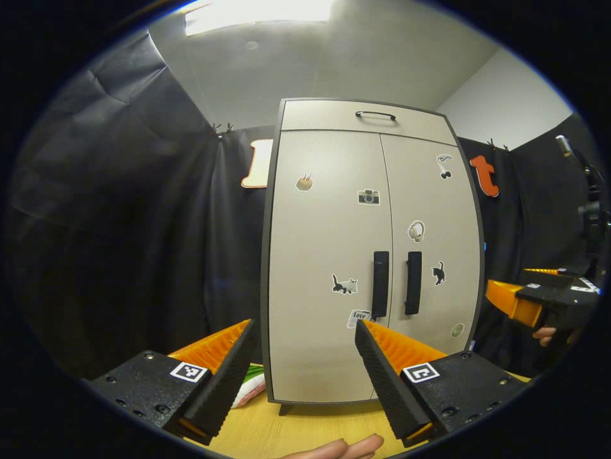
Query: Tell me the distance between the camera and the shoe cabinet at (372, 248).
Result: 38.6 centimeters
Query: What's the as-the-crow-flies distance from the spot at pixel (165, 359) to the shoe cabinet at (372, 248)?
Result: 38.3 centimeters
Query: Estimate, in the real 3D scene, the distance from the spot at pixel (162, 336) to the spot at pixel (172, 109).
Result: 89.0 centimeters
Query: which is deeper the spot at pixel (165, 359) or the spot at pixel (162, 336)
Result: The spot at pixel (162, 336)
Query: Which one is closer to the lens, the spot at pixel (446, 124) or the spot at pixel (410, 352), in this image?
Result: The spot at pixel (410, 352)
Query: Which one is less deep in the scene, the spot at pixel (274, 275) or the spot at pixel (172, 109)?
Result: The spot at pixel (274, 275)
